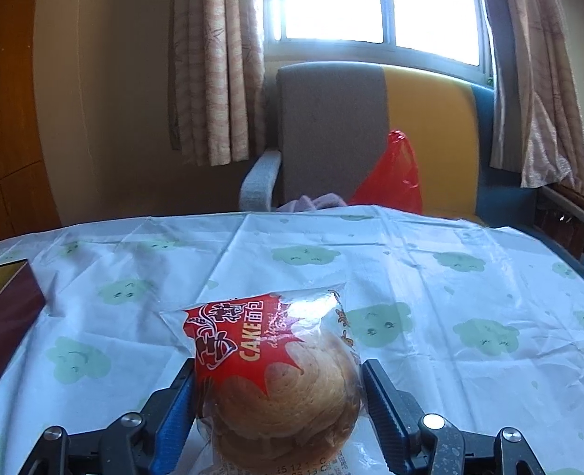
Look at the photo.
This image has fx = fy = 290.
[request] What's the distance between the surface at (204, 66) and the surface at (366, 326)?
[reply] 100.9 cm
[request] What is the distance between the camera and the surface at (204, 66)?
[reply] 85.5 cm
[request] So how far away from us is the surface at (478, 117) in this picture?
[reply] 87.6 cm
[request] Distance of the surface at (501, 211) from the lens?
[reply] 94.6 cm
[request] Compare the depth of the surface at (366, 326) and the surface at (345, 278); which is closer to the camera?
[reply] The surface at (366, 326)
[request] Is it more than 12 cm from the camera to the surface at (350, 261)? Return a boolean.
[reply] True
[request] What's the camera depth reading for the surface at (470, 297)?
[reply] 23.7 cm
